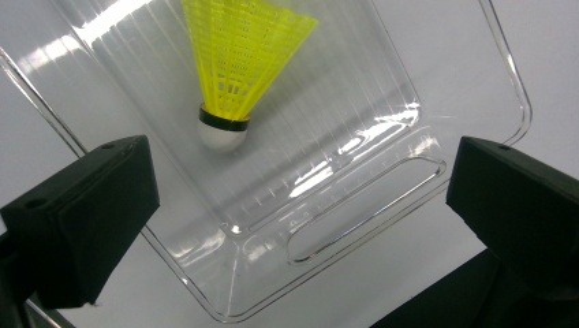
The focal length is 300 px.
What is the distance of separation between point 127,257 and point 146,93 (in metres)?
0.104

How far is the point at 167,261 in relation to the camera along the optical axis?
0.630 ft

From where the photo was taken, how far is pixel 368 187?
7.93 inches

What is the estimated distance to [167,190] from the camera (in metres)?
0.182

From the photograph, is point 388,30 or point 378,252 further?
point 378,252

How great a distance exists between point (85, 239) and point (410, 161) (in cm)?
19.0

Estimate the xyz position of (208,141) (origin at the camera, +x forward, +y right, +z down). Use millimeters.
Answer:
(155, -43, -12)

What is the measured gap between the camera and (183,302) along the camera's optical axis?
0.653 ft

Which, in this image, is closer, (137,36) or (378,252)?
(137,36)

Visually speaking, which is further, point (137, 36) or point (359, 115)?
point (359, 115)

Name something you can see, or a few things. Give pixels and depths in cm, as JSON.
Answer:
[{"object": "tray floor", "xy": [383, 205], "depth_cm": 20.6}, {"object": "shuttlecock", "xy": [238, 55], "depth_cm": 12.9}]

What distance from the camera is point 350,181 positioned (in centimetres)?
19.9

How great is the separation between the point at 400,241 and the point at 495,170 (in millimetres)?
151

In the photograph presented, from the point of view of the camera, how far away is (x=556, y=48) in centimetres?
20.1

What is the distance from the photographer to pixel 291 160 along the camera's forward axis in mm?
190

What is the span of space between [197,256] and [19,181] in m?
0.110

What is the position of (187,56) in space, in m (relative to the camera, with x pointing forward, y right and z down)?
(0.169, -0.058, -0.061)

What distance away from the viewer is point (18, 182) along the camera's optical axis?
0.170 m
